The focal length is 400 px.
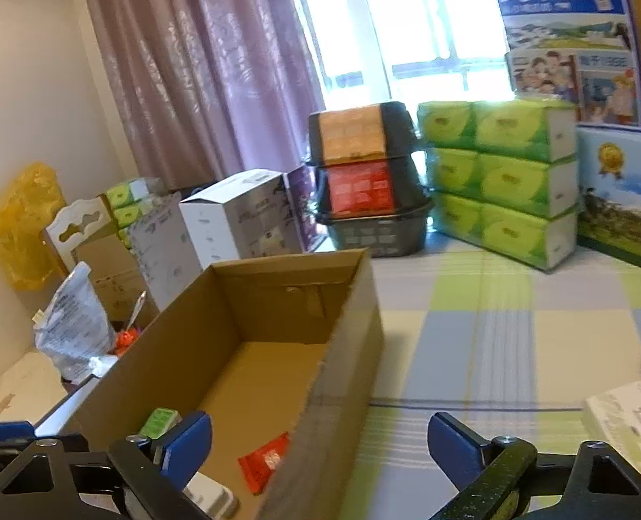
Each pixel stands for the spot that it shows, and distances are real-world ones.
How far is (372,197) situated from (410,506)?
476mm

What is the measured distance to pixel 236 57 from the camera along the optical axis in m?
1.520

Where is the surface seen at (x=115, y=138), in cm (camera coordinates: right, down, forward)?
(-107.4, -68.4, 191.5)

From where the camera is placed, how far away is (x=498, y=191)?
57.9 cm

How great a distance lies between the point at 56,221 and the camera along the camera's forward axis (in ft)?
4.235

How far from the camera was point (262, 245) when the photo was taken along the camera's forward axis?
0.652 meters

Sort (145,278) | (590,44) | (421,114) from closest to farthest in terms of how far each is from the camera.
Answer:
(590,44)
(421,114)
(145,278)

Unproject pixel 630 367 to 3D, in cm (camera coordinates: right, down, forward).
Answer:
(34.8, 10.5, 34.6)

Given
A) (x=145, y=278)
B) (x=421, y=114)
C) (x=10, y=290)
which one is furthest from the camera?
(x=10, y=290)

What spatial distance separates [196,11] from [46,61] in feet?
2.588

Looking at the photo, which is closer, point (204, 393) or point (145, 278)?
point (204, 393)

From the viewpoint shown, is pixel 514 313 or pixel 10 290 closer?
pixel 514 313

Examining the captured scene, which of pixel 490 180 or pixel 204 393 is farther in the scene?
pixel 490 180

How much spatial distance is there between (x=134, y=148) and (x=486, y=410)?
6.485 feet

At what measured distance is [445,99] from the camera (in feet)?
1.972

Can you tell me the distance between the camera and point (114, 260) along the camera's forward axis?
1166 mm

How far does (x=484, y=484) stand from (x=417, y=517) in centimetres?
27.1

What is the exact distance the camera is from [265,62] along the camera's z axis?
150.7 cm

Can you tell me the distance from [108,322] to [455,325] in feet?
3.500

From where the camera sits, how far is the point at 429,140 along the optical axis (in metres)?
0.673

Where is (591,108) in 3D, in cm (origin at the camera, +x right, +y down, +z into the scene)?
(41.3, -25.3, 50.0)

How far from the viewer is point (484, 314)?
50.2cm

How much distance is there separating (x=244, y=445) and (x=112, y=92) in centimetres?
196.2
